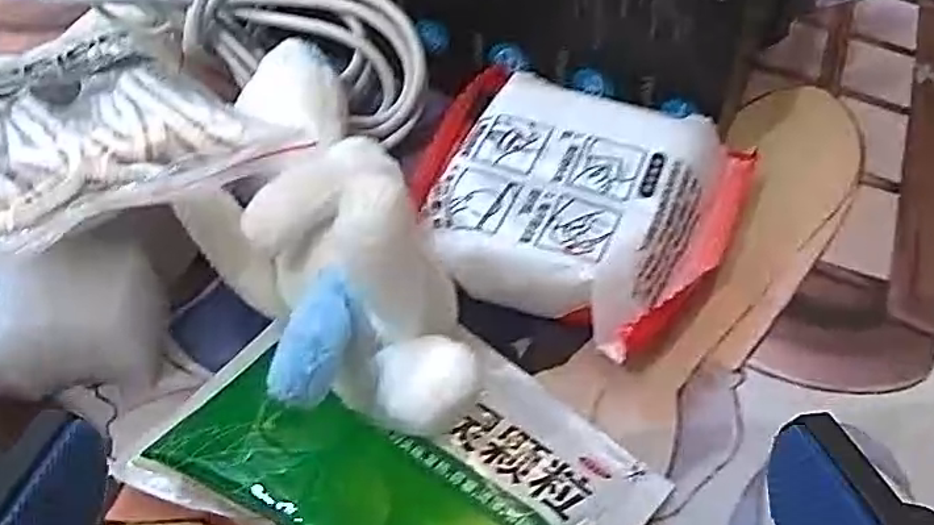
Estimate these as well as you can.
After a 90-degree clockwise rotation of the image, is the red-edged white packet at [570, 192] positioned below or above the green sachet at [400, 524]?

below

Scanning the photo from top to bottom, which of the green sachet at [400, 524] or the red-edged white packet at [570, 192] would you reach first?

the red-edged white packet

